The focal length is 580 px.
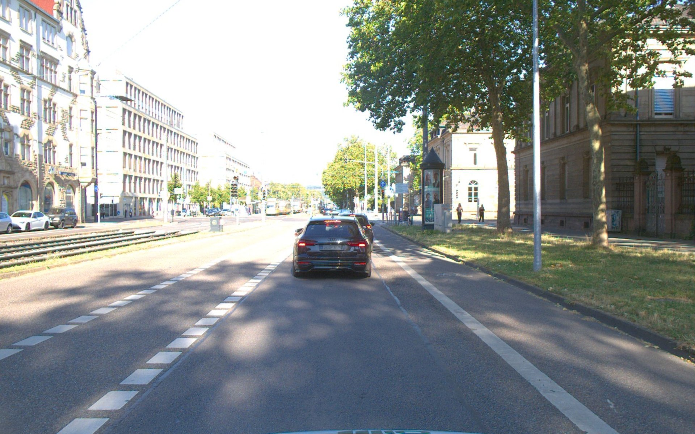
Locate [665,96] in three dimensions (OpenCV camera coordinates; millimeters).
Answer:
(15916, -5692, 29762)

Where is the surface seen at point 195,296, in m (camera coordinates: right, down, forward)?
(-2.86, 1.43, 10.63)

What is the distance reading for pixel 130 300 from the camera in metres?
9.91

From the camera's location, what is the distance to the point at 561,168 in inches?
1425

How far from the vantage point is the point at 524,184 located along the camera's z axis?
4314 centimetres

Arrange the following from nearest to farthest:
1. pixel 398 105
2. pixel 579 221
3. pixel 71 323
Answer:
pixel 71 323 < pixel 398 105 < pixel 579 221

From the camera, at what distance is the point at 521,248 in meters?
19.7

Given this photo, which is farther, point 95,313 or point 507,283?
point 507,283

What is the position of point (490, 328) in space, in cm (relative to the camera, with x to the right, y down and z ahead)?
(183, 147, 782)

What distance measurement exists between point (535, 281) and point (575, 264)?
302 centimetres

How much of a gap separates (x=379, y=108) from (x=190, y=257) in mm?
14522

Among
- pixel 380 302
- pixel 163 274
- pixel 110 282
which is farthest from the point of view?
pixel 163 274

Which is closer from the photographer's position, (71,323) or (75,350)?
(75,350)

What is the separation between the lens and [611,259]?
14.7 meters

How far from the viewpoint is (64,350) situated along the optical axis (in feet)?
20.8

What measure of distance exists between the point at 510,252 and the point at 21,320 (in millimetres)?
14447

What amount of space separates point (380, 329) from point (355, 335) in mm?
520

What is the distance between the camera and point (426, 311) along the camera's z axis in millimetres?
9092

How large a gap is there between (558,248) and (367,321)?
12.9 m

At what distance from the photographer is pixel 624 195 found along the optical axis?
29.4 m

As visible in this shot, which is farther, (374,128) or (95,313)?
(374,128)

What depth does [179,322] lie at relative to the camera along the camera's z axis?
805cm

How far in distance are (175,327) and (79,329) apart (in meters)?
1.20
